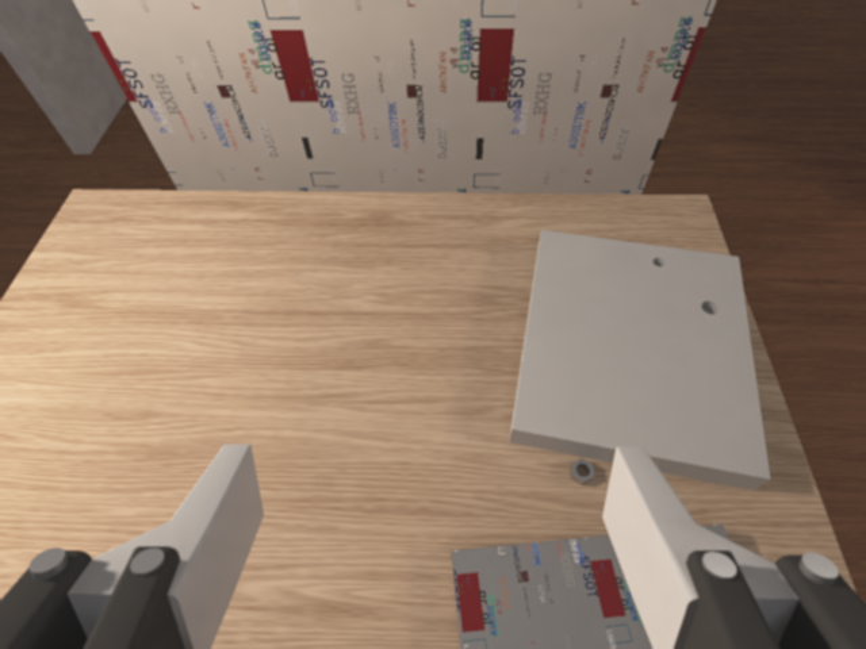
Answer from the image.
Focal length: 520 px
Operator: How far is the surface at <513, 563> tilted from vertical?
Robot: 90 degrees
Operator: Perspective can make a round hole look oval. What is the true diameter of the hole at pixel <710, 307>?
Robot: 1.5 centimeters
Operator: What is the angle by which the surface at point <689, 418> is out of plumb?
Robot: 90 degrees
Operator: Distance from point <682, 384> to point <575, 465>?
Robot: 10.9 centimeters
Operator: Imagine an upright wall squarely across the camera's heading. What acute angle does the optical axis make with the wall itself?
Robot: 35 degrees
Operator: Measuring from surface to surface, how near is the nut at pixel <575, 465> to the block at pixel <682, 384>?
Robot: 0.5 centimeters
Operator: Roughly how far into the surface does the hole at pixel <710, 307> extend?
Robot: 1.0 centimeters
